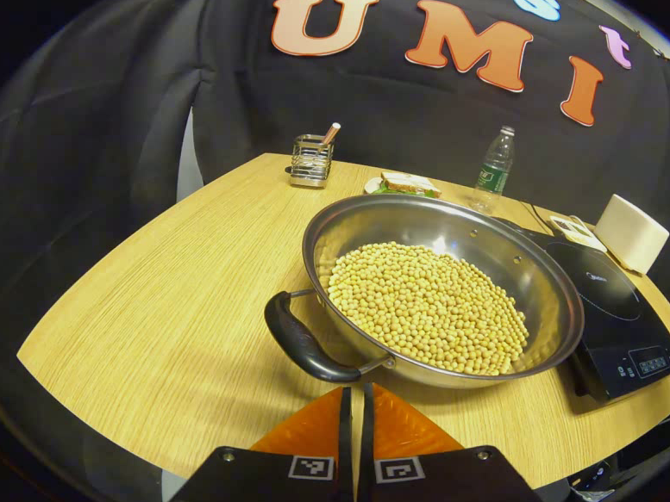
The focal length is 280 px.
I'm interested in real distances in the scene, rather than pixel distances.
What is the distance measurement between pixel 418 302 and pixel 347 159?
67.0 cm

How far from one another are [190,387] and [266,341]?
3.12 inches

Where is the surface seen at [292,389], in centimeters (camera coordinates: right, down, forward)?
(-3.3, 11.5, 17.8)

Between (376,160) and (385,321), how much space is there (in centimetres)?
68.4

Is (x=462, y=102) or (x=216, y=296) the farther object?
(x=462, y=102)

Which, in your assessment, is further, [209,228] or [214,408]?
[209,228]

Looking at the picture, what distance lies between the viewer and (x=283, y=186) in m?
0.531

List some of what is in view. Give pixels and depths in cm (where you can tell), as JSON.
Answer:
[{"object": "white toaster", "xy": [633, 233]}, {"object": "wooden table", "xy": [165, 331], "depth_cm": 20.4}, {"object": "wire holder", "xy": [310, 162]}, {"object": "wide steel pot", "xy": [440, 286], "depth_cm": 28.0}, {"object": "sandwich plate", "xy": [405, 183], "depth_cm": 51.0}, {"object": "water bottle", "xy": [495, 170]}]

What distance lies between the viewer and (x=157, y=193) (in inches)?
26.92

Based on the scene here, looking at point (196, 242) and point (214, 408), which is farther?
point (196, 242)

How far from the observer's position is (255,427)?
0.145 metres

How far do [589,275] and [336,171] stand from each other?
1.955 ft

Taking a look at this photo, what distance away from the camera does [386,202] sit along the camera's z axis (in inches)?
12.59

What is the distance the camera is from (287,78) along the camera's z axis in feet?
2.203

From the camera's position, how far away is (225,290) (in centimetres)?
26.3

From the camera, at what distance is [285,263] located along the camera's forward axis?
0.318 m

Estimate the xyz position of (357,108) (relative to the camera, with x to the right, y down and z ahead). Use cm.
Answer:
(5.7, -47.0, 69.6)

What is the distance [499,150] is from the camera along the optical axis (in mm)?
472
